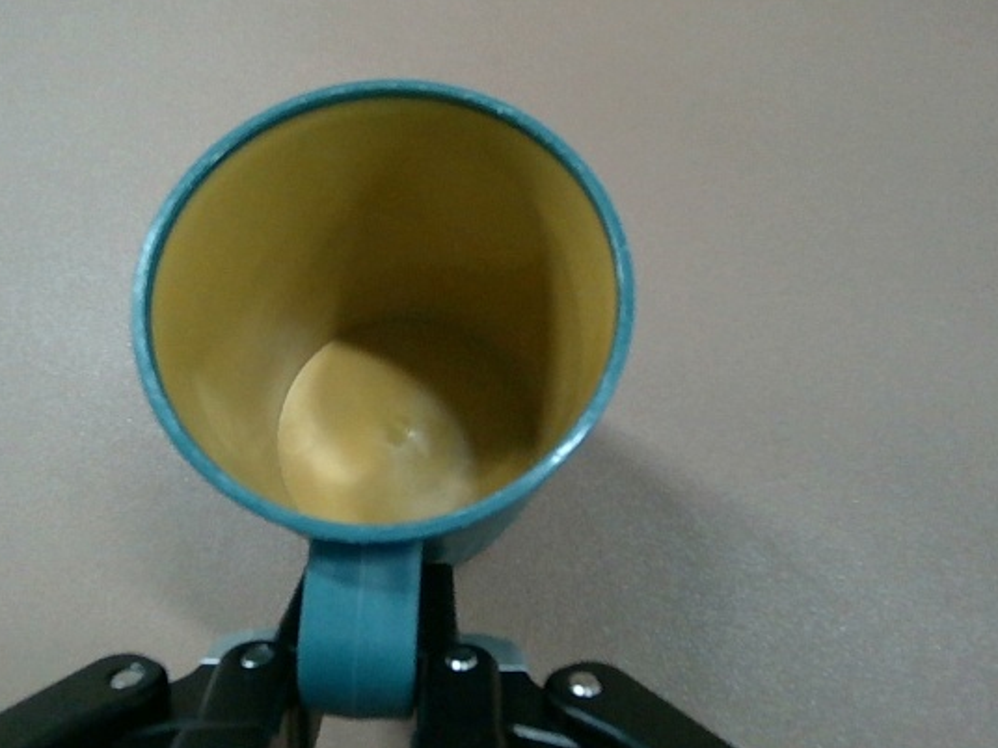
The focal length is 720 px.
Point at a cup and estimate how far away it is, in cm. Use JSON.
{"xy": [382, 324], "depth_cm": 20.4}
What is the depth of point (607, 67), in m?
0.259
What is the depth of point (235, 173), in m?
0.128
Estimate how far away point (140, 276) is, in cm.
11.4
